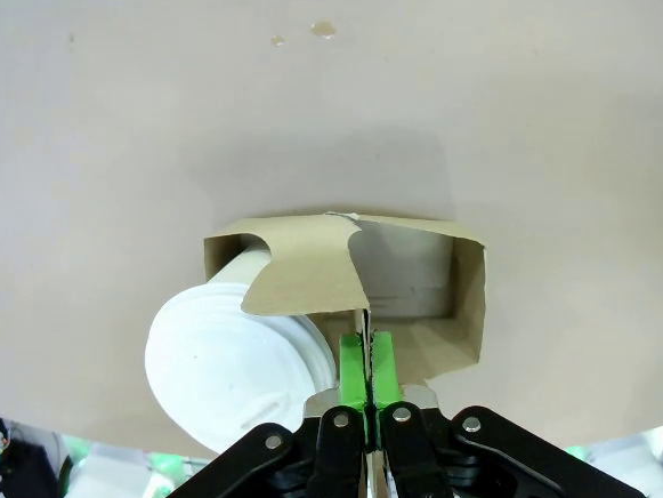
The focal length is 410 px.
The distance between the lens and point (446, 119) is 12 inches.
The distance between the lens and the carrier @ (463, 290) is 13 inches.
The distance separating point (437, 275) and the carrier @ (463, 290) is roughly 1 inch.
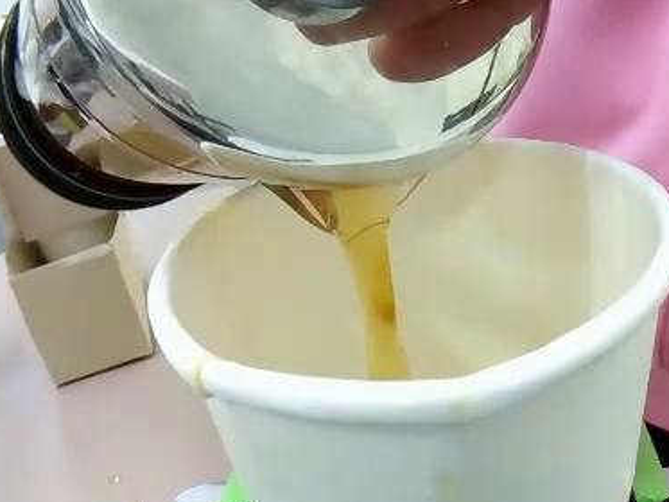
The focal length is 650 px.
The distance between the lens and point (429, 467) is 3 inches.
The distance between the lens and point (182, 456) is 14 inches.
The distance separating point (70, 488) and point (182, 456) is roughly 3 inches.
